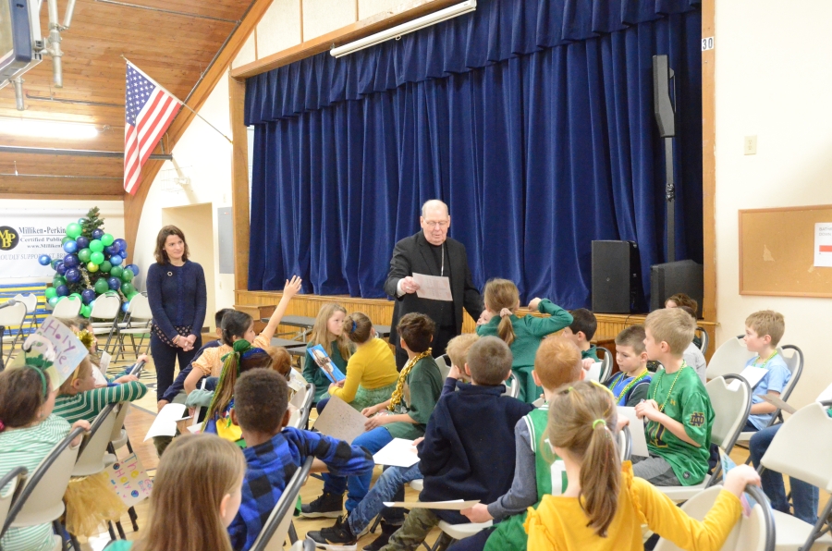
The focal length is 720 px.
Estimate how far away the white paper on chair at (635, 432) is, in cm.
219.1
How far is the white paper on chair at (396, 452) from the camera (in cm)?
249.6
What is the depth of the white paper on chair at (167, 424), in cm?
275.6
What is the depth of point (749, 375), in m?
3.145
